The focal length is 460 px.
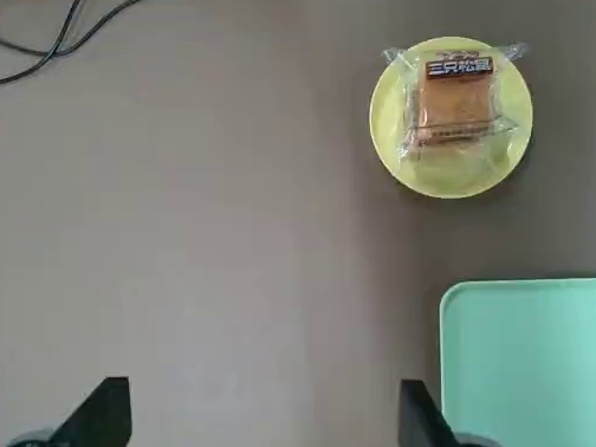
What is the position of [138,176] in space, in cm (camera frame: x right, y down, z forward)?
(-19.6, -5.7, 56.3)

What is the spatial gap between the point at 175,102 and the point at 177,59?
5.2 cm

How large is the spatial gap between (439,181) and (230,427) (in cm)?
38.9

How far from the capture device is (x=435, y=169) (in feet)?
1.784

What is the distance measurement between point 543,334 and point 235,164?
0.418m

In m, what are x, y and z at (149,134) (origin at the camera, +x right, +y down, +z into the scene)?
(-0.183, -0.110, 0.564)

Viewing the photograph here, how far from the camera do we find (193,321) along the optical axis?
1.827ft

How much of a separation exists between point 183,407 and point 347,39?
19.29 inches

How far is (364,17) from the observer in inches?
21.93

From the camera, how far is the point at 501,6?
1.806 feet

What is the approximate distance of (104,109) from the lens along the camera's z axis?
567 millimetres

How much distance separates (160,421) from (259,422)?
124mm

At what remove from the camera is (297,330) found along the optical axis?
55.2 centimetres

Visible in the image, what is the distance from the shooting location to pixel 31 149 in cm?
57.0

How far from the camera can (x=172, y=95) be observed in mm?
564

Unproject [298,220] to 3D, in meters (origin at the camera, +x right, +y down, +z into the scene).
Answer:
(0.000, -0.003, 0.555)

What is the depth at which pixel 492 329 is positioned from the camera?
21.30 inches

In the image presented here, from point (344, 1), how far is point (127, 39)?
0.271 meters
